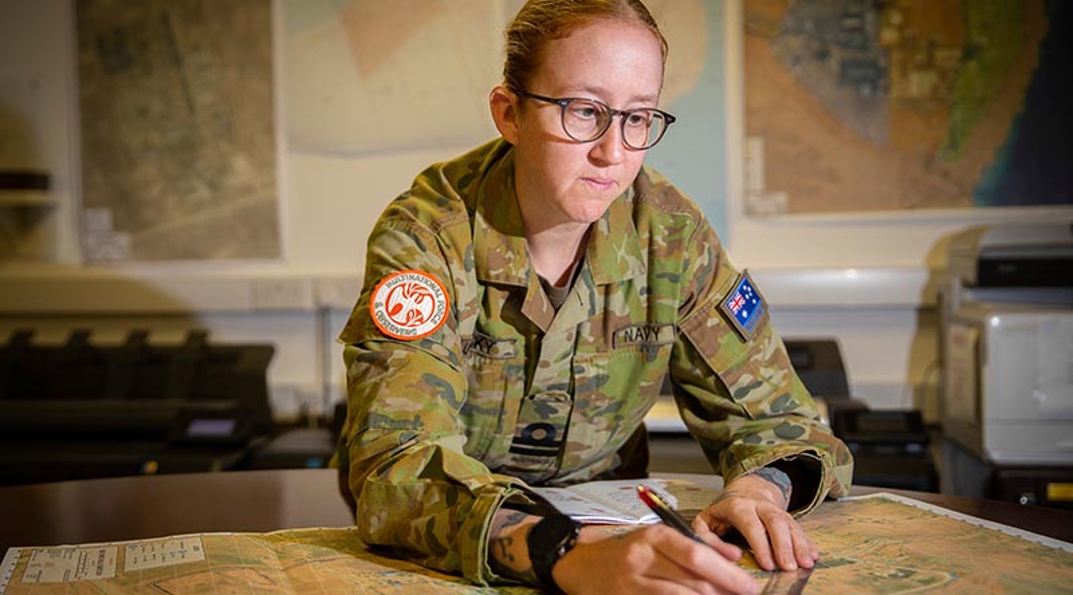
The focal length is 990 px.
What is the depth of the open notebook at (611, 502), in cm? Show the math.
Edge pixels: (541, 497), (676, 497)
Real span ≈ 16.1 cm
Apparent span = 676 − 541 = 135 px
Distance = focal length × real span / apparent span = 990 × 16.1 / 135 = 118.1 cm
